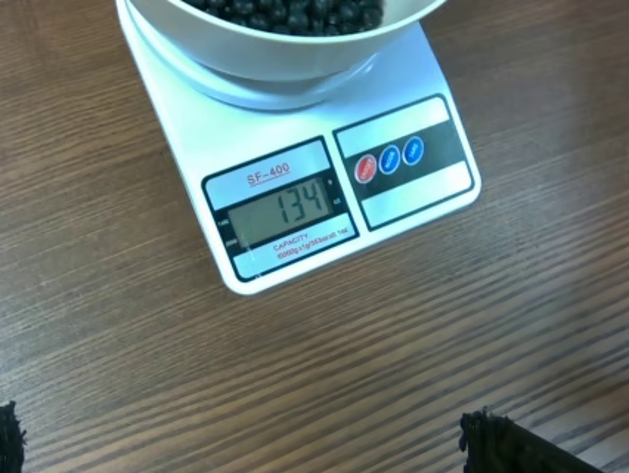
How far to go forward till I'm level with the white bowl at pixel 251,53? 11.9 cm
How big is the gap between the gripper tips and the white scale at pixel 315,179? 17.1 cm
